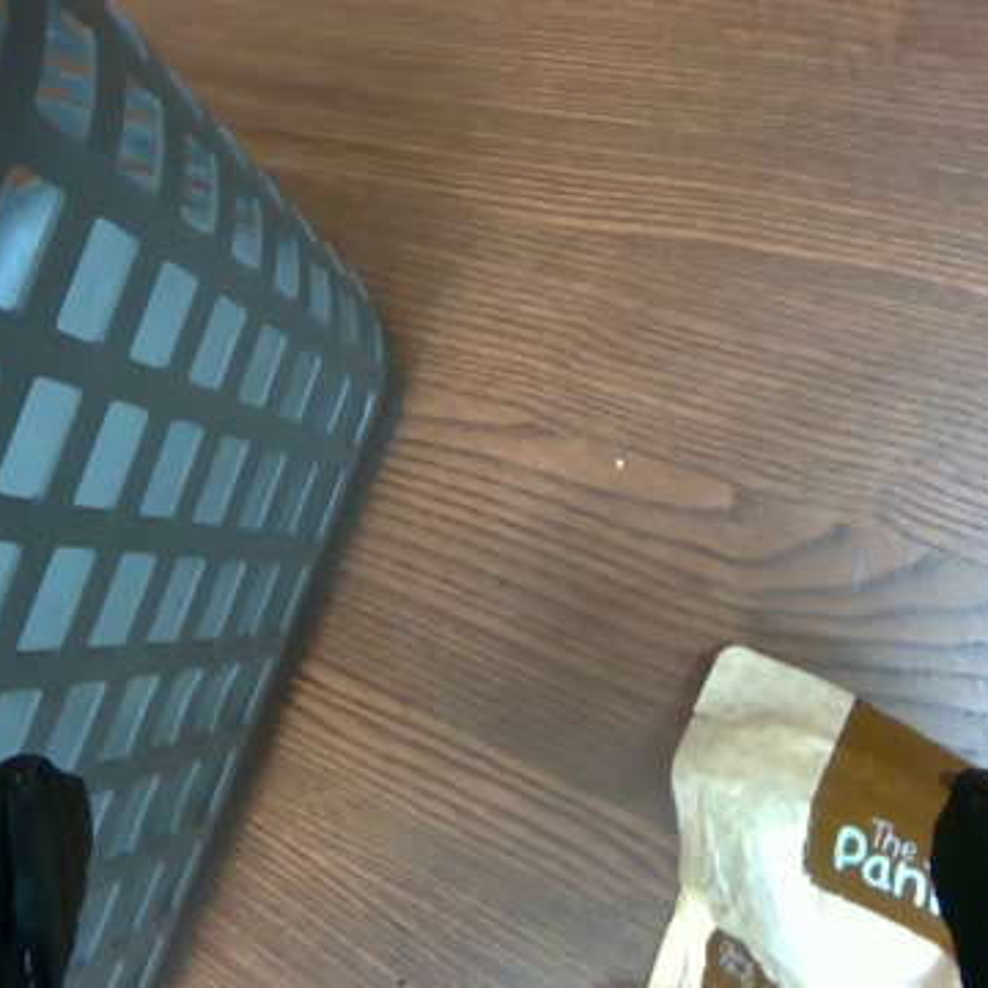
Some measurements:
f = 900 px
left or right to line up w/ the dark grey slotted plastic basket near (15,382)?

Left.

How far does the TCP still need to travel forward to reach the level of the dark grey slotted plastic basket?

0.097 m.

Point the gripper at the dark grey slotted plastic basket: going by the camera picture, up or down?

Up.

